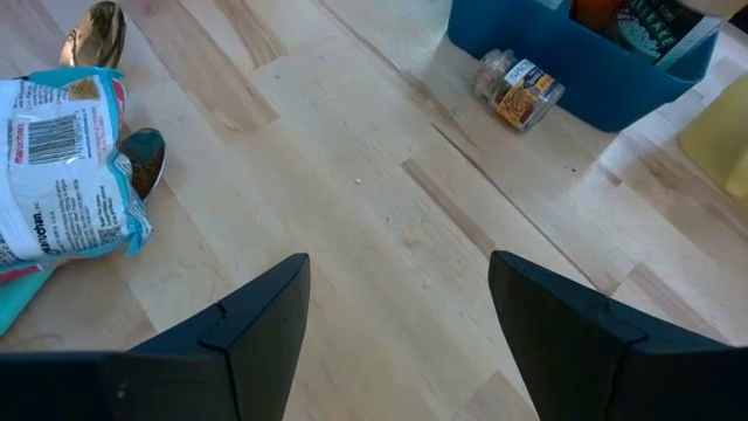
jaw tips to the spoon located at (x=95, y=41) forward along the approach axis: 18 cm.
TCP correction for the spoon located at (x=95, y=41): Left by 20 cm; up by 7 cm.
